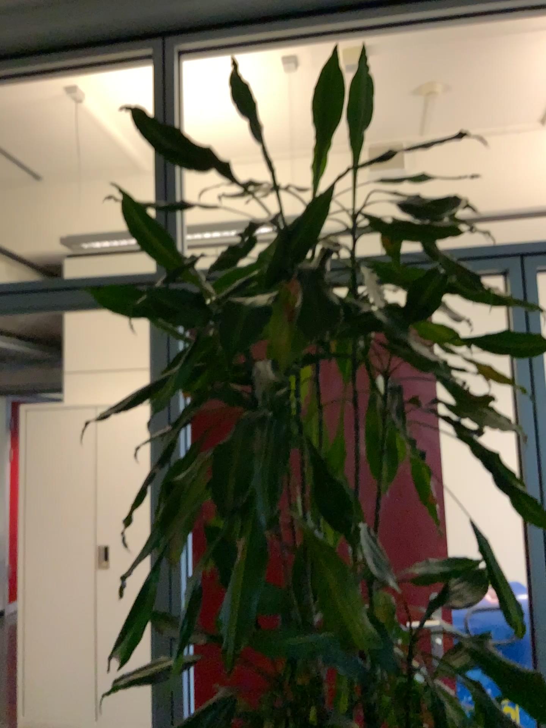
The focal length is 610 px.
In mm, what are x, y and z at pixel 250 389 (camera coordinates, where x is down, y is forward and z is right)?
(55, 1012, -36)

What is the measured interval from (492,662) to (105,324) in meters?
3.91

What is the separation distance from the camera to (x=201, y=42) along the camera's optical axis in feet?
6.61

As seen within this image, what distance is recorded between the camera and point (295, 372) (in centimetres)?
101

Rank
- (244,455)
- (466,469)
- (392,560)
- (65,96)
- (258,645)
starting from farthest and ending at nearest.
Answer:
1. (466,469)
2. (65,96)
3. (392,560)
4. (258,645)
5. (244,455)

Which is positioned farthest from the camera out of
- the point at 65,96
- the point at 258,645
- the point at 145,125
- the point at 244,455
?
the point at 65,96

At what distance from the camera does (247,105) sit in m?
1.04

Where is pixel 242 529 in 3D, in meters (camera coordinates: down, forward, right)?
(0.22, 0.79, -0.04)

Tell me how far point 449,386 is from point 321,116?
0.58 meters

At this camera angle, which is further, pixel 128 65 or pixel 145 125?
pixel 128 65

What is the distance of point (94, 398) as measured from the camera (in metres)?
3.88

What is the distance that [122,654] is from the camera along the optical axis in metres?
0.91

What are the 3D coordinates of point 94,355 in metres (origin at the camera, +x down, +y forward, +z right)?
(0.00, 4.27, -1.24)

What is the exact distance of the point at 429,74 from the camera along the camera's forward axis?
3330 millimetres

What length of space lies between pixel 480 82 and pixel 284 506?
3.16 meters

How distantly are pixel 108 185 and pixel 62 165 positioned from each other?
318 mm

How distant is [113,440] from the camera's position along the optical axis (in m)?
3.62

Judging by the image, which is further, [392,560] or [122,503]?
[122,503]

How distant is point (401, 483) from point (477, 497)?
1.80m

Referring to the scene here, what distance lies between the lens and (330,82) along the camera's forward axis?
44.5 inches

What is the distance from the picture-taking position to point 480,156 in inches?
154

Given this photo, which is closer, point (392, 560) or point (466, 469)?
point (392, 560)

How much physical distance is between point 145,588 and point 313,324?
1.50 ft
